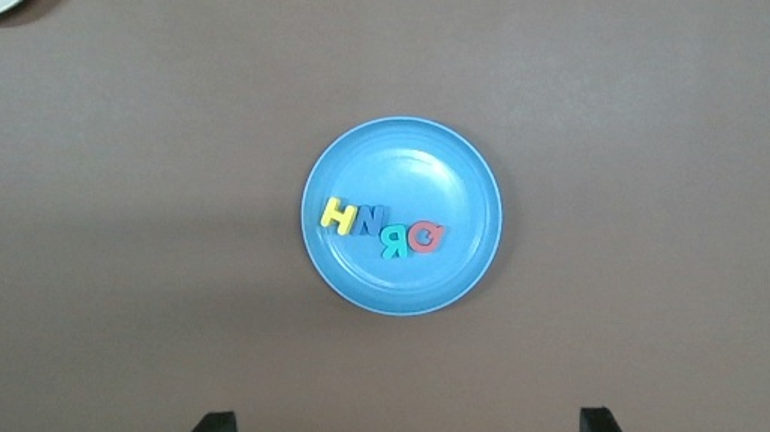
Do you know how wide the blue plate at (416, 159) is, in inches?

It's about 7.9 inches across.

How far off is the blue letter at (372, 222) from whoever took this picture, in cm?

Approximately 59.0 centimetres.

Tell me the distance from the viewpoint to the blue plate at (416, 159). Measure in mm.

I'd estimate 585 millimetres.

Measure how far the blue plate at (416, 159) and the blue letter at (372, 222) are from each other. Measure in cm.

I get 7.8 centimetres.

